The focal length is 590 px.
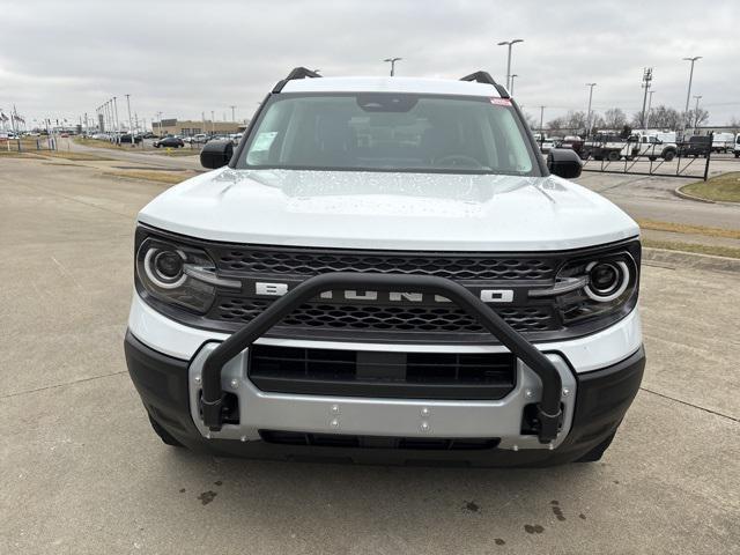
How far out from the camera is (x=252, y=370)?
6.61ft

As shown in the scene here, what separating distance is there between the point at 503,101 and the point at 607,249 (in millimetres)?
1926

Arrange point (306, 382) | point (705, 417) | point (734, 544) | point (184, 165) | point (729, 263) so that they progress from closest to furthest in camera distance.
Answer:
point (306, 382) < point (734, 544) < point (705, 417) < point (729, 263) < point (184, 165)

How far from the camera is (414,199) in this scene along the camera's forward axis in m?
2.32

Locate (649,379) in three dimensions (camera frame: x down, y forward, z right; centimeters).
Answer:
(66, 380, 181)

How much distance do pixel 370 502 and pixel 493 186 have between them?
1515 mm

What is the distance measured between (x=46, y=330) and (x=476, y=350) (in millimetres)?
3822

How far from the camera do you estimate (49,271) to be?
6305 mm

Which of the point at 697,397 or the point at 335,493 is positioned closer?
the point at 335,493

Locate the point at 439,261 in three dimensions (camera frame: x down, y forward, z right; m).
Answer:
(-0.05, 1.97, 0.23)

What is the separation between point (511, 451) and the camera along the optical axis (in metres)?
2.08

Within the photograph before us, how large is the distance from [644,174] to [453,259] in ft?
91.8

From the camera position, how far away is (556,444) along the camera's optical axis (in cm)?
206

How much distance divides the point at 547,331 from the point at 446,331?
357 millimetres

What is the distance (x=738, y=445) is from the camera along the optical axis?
3.04 metres

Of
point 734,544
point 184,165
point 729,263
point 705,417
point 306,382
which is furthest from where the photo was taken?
point 184,165

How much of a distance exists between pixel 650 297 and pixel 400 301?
4.46m

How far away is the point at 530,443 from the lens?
6.68 ft

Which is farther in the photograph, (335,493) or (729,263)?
(729,263)

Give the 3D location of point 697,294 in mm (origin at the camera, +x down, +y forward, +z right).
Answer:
(165, 5770, 3224)

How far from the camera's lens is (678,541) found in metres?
2.34

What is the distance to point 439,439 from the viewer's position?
80.2 inches

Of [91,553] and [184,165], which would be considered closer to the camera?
[91,553]
